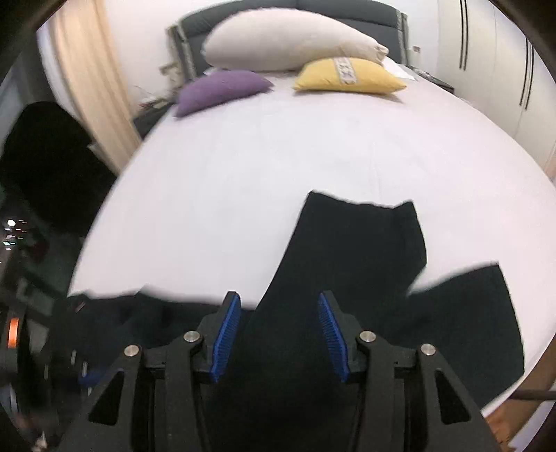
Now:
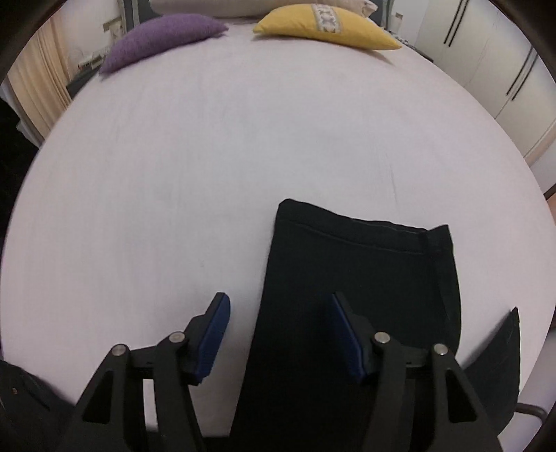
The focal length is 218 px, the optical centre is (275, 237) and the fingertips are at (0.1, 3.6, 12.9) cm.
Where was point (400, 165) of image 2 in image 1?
[388, 175]
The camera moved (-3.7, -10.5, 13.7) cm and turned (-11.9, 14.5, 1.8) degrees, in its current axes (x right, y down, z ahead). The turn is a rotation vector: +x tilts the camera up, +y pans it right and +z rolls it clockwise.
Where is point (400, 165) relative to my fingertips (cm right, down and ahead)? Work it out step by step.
In image 1: (388, 175)
Lens distortion: large, but it has little effect on this depth
Without the rotation = (388, 175) rotated by (11.9, -14.5, -1.8) degrees = (328, 128)
Parallax in x = 328 - 400 = -72 px
Pixels from centre = 328 - 275 = 53 px
Depth = (focal length * move right - pixels from centre * move ahead) / parallax = (218 * (-3.7) - 53 * 13.7) / (-72) = (-806.6 - 726.1) / (-72) = -1532.7 / (-72) = 21.3 cm
Right of the camera ≈ 14.7 cm
Down from the camera ≈ -8.3 cm
From the fingertips = (right, down, depth) - fingertips = (14.7, -8.3, 21.3) - (0.1, 3.6, 12.9) = (14.6, -11.9, 8.4) cm
Between the fingers? no
